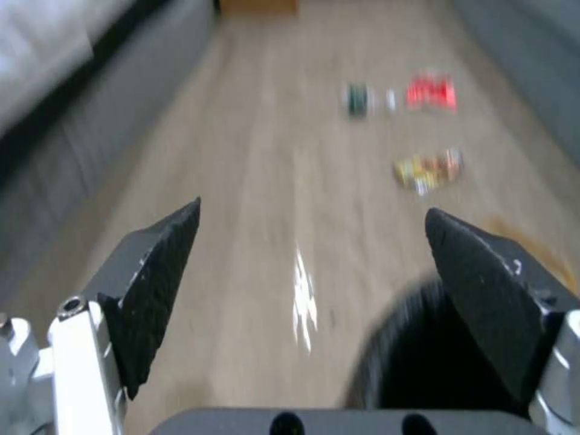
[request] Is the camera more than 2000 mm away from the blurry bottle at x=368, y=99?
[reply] no
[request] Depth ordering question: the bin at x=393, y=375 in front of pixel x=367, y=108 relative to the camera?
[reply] yes
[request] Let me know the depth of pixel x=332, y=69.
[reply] 1174 mm
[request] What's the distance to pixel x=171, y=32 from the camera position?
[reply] 1009 mm
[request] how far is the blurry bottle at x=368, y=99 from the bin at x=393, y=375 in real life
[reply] 864 mm
